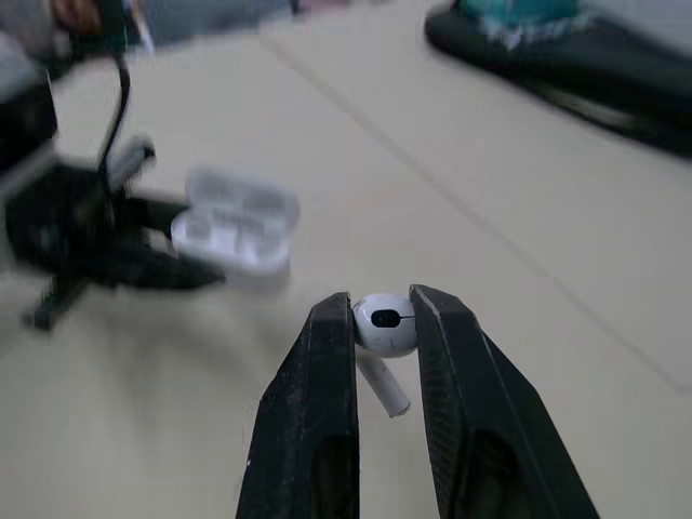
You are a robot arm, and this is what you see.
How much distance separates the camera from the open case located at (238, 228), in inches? about 7.4 inches
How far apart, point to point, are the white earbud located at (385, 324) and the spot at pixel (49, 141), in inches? about 7.3 inches
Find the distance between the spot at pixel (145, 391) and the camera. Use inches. about 8.8 inches
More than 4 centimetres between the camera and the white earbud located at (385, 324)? yes
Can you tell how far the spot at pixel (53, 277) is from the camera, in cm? about 19.1 centimetres
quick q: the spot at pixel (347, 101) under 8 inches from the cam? no
